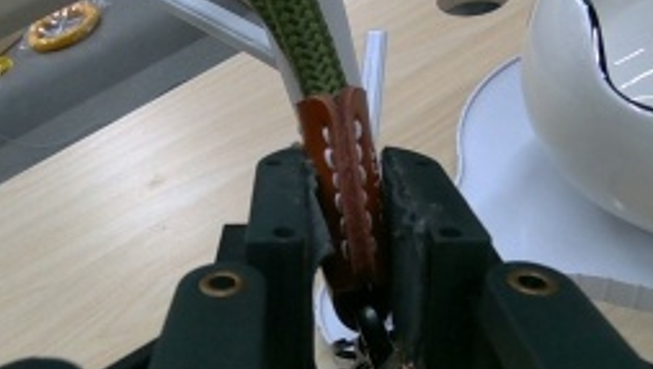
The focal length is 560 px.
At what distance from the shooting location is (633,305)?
8.65 inches

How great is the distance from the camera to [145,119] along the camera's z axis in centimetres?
38.0

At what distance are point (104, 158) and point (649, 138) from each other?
307 millimetres

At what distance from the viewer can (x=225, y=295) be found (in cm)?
6.8

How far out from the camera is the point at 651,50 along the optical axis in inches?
9.71

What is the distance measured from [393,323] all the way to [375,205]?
2.0 cm

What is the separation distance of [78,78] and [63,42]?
10.42 inches

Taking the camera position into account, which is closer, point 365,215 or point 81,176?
point 365,215

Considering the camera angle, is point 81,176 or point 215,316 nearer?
point 215,316

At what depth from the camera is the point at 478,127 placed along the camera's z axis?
28.8 cm

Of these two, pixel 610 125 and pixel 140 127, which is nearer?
pixel 610 125

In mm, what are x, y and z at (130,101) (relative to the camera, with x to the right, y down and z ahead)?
(-590, -249, 1647)

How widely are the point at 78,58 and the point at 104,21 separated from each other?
0.790 ft

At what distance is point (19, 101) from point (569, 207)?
192.4 centimetres

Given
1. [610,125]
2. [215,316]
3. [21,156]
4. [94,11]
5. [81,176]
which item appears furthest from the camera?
[94,11]

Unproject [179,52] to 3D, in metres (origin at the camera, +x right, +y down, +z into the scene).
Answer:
(-0.482, -0.431, 1.791)

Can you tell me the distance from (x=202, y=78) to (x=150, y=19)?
5.825 ft

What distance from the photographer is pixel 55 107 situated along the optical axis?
5.616 feet

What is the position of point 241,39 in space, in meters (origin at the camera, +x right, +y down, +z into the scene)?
(-0.022, -0.038, 0.143)

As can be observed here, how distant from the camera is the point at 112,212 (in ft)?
1.052

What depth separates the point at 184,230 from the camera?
0.298m

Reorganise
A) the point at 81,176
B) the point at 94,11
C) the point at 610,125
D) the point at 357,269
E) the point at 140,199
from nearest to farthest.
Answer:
the point at 357,269
the point at 610,125
the point at 140,199
the point at 81,176
the point at 94,11

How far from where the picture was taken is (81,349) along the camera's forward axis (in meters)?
0.259
